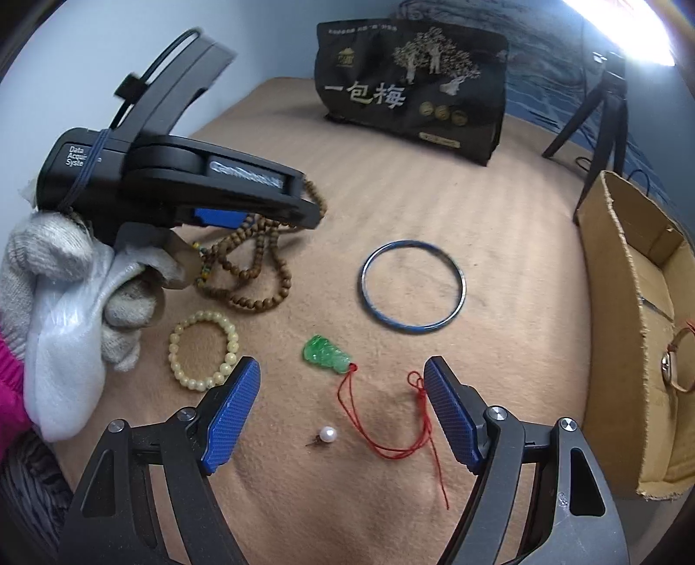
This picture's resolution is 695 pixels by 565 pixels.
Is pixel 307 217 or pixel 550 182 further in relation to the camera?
pixel 550 182

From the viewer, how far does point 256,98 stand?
419 millimetres

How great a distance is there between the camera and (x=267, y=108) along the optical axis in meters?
0.377

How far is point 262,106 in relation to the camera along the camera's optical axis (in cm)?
38.9

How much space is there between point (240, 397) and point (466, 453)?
8.3 cm

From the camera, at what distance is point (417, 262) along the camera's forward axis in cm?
18.0

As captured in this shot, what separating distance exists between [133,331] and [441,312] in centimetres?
17.9

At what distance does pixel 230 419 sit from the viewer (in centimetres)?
8.0

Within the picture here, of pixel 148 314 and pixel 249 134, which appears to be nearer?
pixel 148 314

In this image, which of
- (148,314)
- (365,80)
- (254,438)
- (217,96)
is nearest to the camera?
(148,314)

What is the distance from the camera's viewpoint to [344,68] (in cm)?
24.5

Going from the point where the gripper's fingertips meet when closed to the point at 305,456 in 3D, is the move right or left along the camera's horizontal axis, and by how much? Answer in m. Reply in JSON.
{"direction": "left", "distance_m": 0.021}

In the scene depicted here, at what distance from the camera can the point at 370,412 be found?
13.3 centimetres

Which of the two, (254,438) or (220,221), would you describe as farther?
(220,221)

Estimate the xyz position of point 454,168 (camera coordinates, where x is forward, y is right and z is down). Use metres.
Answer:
(0.235, 0.114, -0.122)

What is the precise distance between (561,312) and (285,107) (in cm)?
46.7

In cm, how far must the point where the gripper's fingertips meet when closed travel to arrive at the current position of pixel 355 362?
2.1

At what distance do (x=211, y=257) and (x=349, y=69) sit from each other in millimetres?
270

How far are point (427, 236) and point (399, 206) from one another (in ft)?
0.128

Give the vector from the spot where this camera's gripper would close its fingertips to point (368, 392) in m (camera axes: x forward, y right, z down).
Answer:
(0.009, 0.013, 0.020)

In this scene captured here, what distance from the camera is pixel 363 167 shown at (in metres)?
0.245

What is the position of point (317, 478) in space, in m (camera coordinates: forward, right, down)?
(0.116, -0.013, 0.101)

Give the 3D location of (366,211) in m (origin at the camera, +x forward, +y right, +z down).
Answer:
(0.211, 0.020, -0.063)

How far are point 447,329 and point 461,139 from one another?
206 millimetres

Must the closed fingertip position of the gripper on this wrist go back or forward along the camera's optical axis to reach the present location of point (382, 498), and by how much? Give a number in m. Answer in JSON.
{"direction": "back", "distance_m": 0.023}

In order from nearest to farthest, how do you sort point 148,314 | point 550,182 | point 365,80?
1. point 148,314
2. point 550,182
3. point 365,80

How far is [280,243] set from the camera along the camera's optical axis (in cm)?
20.4
